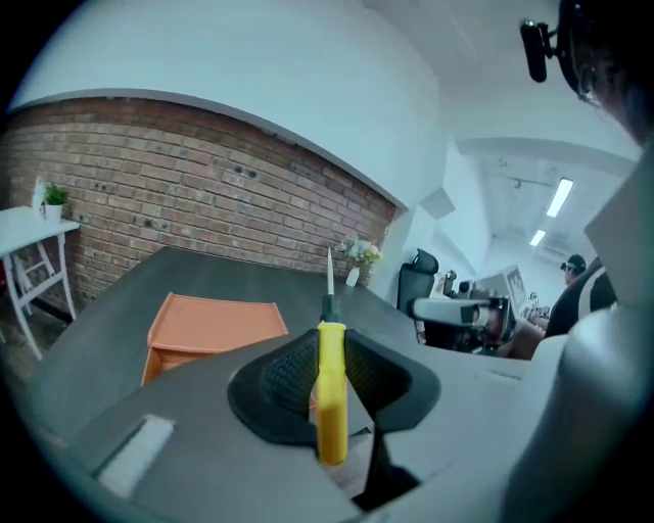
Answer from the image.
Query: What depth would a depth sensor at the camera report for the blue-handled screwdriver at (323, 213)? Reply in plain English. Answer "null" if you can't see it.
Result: null
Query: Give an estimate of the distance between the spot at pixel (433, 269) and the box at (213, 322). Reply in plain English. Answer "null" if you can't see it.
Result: They're about 140.2 centimetres apart.
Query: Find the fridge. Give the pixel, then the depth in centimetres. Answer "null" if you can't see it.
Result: null
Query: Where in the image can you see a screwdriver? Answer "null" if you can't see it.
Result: (329, 383)
